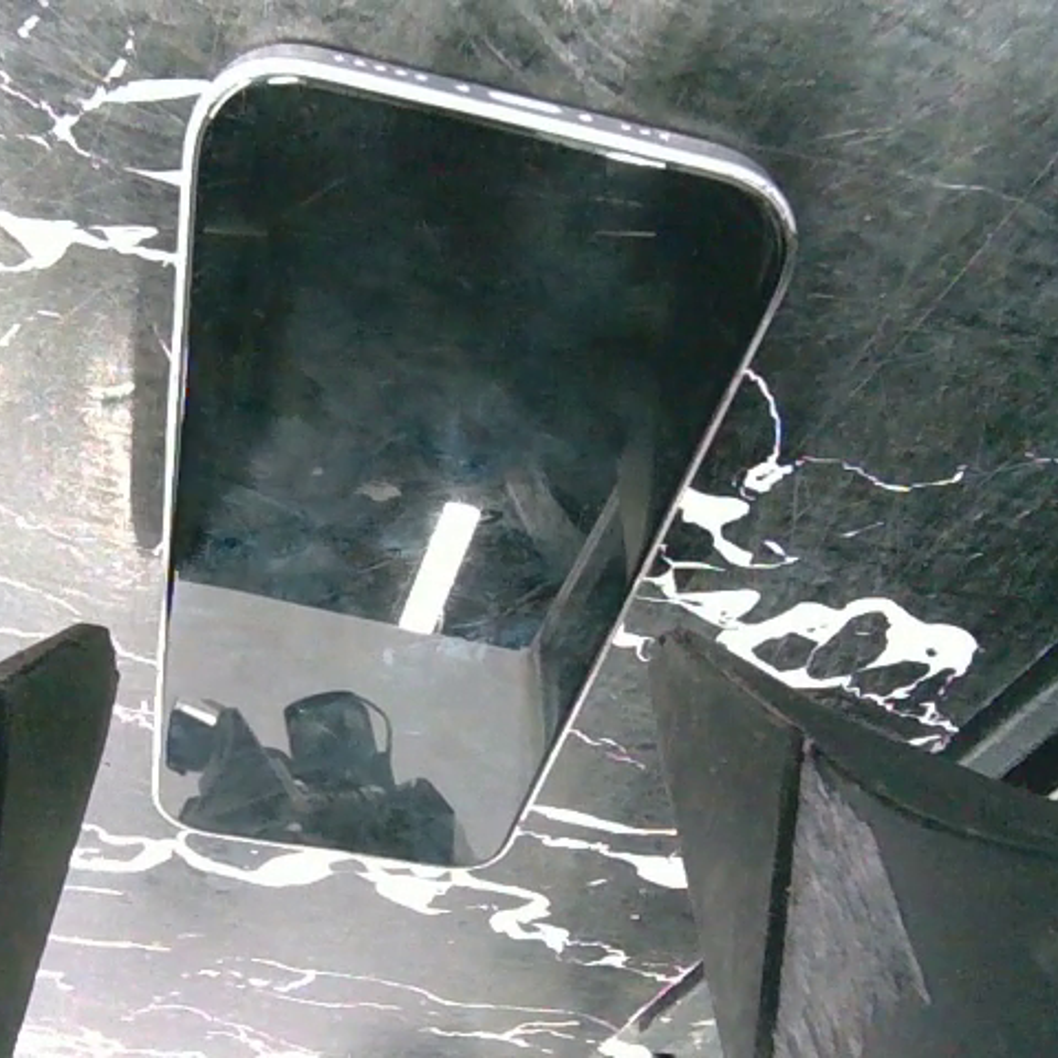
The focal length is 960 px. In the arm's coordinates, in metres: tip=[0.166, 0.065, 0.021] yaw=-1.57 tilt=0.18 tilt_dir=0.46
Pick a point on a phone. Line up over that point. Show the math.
Phone: at (466, 441)
Going straight down, the gripper lands at: (382, 623)
Gap right in the picture ≈ 0.012 m
Gap up in the picture ≈ 0.036 m
Picture right, in the arm's axes = (cos(yaw), sin(yaw)) = (cos(-1.57), sin(-1.57)) = (0.001, -1.000)
Picture up, in the arm's axes = (-sin(yaw), cos(yaw)) = (1.000, 0.001)
Move = gap right · picture right + gap up · picture up = 0.012 · (0.001, -1.000) + 0.036 · (1.000, 0.001) = (0.036, -0.012) m
Goal = tip + move = (0.166, 0.065) + (0.036, -0.012) = (0.202, 0.053) m
Length of the move = √(0.036² + (-0.012)²) = 0.038 m
Lined up before moving (within 0.02 m)? 0.038 ≥ 0.02, so no
